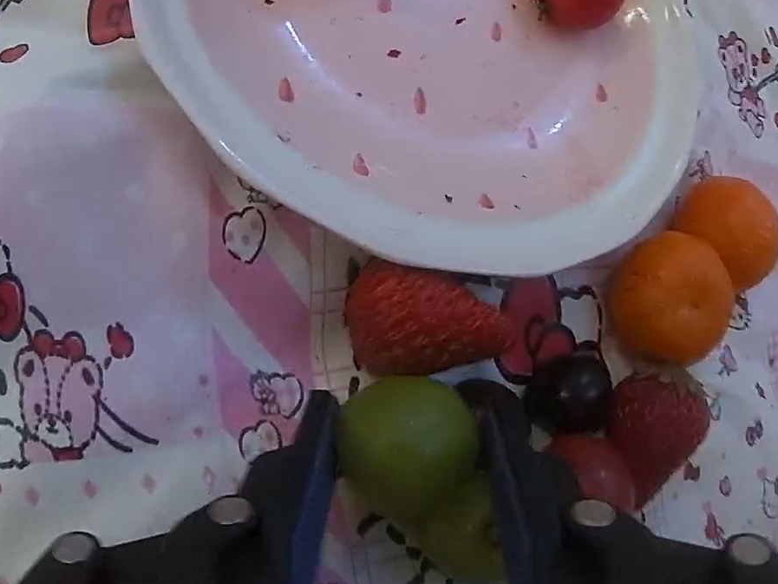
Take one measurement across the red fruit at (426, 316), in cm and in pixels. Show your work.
True size ≈ 3.8 cm
Endpoints: (345, 319), (504, 315)
Size in the image = √((504 − 345)² + (319 − 315)²) = 159 px
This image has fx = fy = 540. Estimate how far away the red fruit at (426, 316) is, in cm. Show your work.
Depth = focal length × true size / size in the image = 540 × 3.8 / 159 = 12.9 cm
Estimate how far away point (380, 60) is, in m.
0.154
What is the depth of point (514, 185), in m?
0.162
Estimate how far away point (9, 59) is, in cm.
10.5
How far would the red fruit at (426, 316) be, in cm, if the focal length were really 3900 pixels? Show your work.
Depth = focal length × true size / size in the image = 3900 × 3.8 / 159 = 93.2 cm
